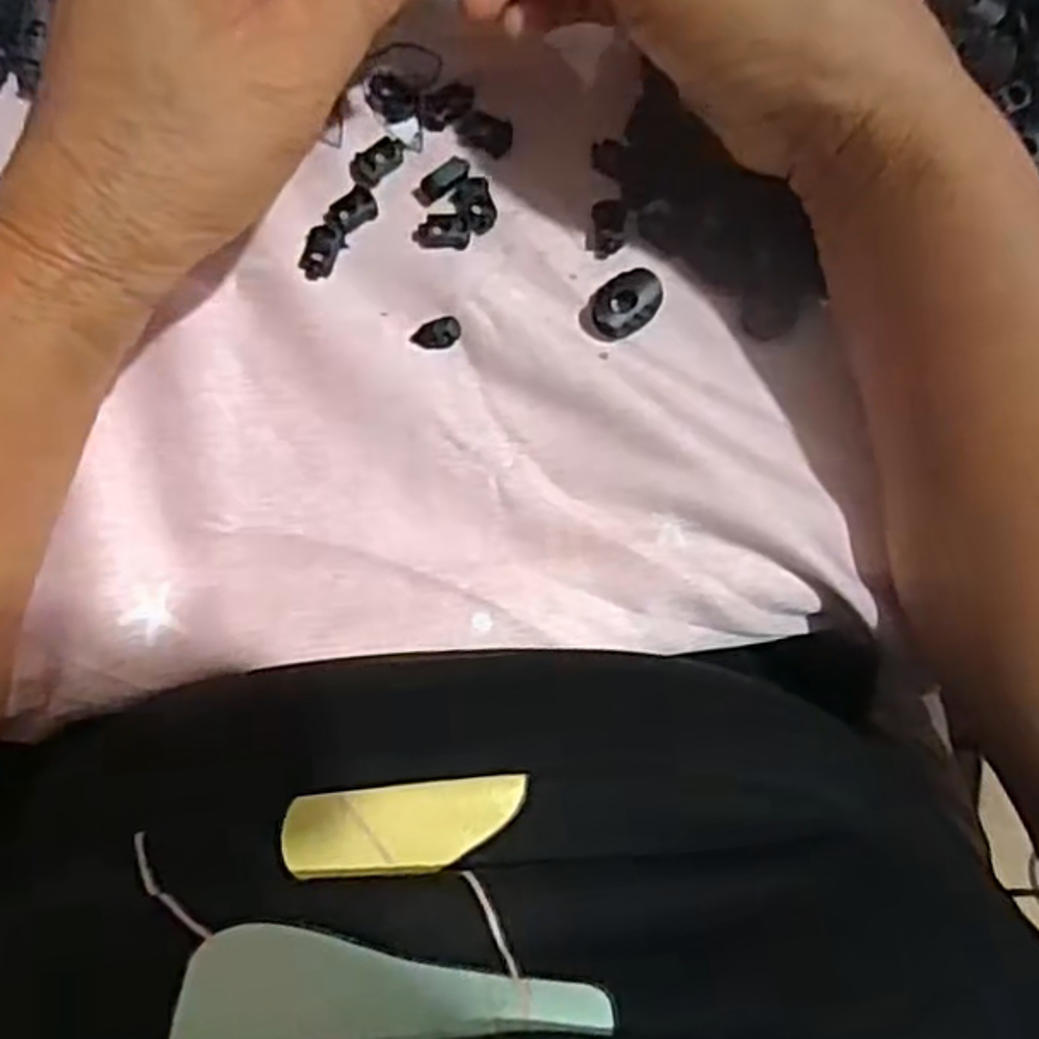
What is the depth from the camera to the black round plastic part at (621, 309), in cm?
31.5
